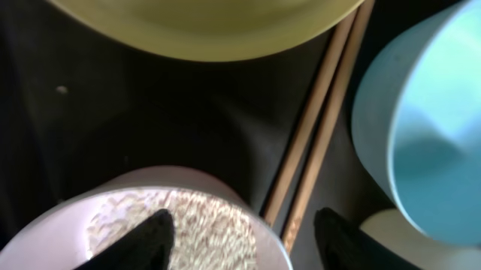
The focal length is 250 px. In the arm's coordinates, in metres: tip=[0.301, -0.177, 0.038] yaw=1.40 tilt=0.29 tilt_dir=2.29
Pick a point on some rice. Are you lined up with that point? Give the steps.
Rice: at (214, 247)
Going straight down, the gripper lands at: (226, 177)
Gap right in the picture ≈ -0.009 m
Gap up in the picture ≈ -0.029 m
Picture right, in the arm's axes = (cos(yaw), sin(yaw)) = (cos(1.40), sin(1.40)) = (0.170, 0.985)
Picture up, in the arm's axes = (-sin(yaw), cos(yaw)) = (-0.985, 0.170)
Move = gap right · picture right + gap up · picture up = -0.009 · (0.170, 0.985) + (-0.029) · (-0.985, 0.170) = (0.027, -0.014) m
Goal = tip + move = (0.301, -0.177) + (0.027, -0.014) = (0.328, -0.191) m
Length of the move = √(0.027² + (-0.014)²) = 0.030 m
Lined up (within 0.02 m)? 0.030 ≥ 0.02, so no
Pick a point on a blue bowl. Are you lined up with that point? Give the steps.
Blue bowl: at (416, 111)
Going straight down, the gripper lands at: (226, 177)
Gap right in the picture ≈ 0.111 m
Gap up in the picture ≈ 0.037 m
Picture right, in the arm's axes = (cos(yaw), sin(yaw)) = (cos(1.40), sin(1.40)) = (0.170, 0.985)
Picture up, in the arm's axes = (-sin(yaw), cos(yaw)) = (-0.985, 0.170)
Move = gap right · picture right + gap up · picture up = 0.111 · (0.170, 0.985) + 0.037 · (-0.985, 0.170) = (-0.018, 0.116) m
Goal = tip + move = (0.301, -0.177) + (-0.018, 0.116) = (0.283, -0.061) m
Length of the move = √((-0.018)² + 0.116²) = 0.117 m
Lined up (within 0.02 m)? 0.117 ≥ 0.02, so no
